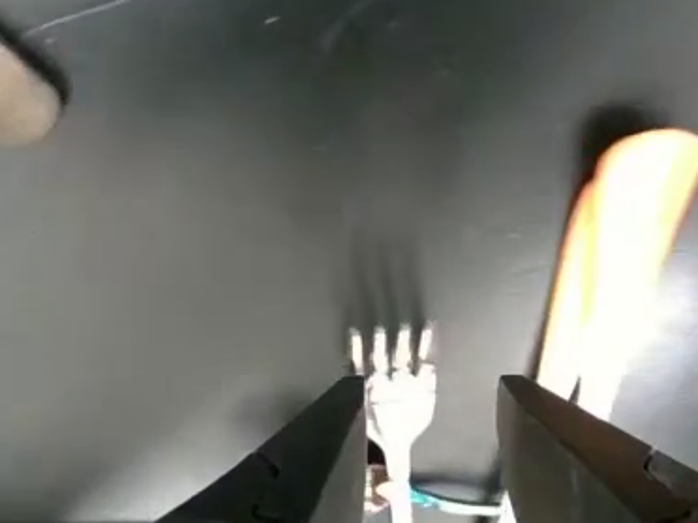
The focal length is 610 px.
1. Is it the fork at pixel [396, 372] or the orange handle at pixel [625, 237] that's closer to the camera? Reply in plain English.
Depth-wise, of the fork at pixel [396, 372] and the orange handle at pixel [625, 237], the nearer is the orange handle.
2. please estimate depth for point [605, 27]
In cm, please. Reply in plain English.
Looking through the camera, point [605, 27] is about 11.4 centimeters away.
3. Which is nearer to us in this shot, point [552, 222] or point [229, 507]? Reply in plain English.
From the camera's viewpoint, the closer of point [552, 222] and point [229, 507] is point [229, 507].
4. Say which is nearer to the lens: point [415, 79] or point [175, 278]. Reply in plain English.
Of point [175, 278] and point [415, 79], the one nearer the lens is point [415, 79].
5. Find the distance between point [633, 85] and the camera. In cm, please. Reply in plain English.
Point [633, 85] sits 12.0 centimeters from the camera.
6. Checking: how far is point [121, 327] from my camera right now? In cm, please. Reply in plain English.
In camera coordinates, point [121, 327] has a depth of 14.7 centimeters.
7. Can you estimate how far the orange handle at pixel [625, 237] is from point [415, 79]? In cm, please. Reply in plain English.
Point [415, 79] and the orange handle at pixel [625, 237] sit about 5.6 centimeters from each other.
